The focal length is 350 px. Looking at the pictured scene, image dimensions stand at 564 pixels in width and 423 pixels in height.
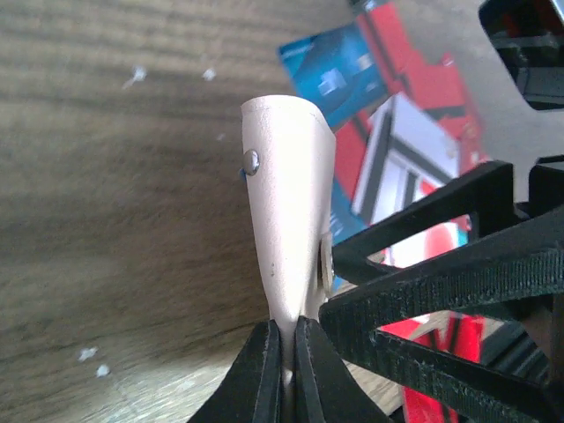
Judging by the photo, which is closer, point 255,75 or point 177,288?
point 177,288

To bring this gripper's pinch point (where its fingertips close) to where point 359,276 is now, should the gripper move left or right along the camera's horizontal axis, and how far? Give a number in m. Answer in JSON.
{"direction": "right", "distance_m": 0.031}

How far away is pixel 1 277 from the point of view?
108 mm

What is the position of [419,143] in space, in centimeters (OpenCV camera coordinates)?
(10.2, -5.4, 26.1)

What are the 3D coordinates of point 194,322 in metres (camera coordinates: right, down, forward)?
(-0.038, 0.045, 0.143)

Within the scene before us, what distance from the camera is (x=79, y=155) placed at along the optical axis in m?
0.125

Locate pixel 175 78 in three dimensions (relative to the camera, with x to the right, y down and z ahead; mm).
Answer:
(-49, -60, 152)

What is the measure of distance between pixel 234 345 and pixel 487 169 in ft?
0.416

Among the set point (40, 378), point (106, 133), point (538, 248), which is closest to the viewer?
point (538, 248)

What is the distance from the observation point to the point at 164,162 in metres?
0.144

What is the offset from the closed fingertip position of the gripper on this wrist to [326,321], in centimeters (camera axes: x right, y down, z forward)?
(1.1, -0.5, 0.1)

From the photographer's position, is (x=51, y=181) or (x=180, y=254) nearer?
(x=51, y=181)

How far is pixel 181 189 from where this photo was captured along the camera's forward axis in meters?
0.147

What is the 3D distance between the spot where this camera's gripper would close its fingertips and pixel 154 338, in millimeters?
65

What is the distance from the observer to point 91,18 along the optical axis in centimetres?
13.4

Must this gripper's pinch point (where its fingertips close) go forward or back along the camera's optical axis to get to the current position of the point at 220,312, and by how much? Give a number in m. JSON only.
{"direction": "forward", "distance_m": 0.055}

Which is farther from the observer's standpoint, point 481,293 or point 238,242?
point 238,242

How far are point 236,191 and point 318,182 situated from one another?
7.4cm

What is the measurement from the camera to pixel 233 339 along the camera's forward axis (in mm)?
152

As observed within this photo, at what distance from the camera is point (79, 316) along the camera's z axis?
119 mm

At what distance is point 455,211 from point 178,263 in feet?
0.370

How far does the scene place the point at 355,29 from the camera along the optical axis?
0.237 metres

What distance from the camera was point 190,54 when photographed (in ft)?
0.520

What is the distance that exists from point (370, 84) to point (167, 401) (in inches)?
8.64

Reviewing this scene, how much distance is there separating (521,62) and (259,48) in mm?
122

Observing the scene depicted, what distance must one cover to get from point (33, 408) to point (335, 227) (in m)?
0.151

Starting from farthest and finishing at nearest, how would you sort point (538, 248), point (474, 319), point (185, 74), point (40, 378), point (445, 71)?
point (445, 71) → point (474, 319) → point (185, 74) → point (40, 378) → point (538, 248)
